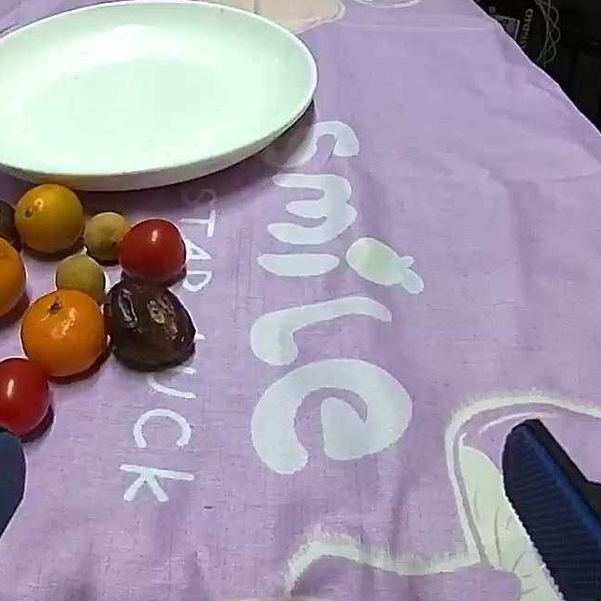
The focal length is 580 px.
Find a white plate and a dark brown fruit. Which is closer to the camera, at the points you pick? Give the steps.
White plate: pixel (136, 93), depth ~ 39.8 cm
Dark brown fruit: pixel (152, 334), depth ~ 23.3 cm
Depths: 23.3 < 39.8
Closer to the camera: dark brown fruit
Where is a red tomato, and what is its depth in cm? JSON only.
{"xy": [12, 393], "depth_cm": 20.5}
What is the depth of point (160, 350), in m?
0.234
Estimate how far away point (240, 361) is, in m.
0.249
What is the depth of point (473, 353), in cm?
25.3
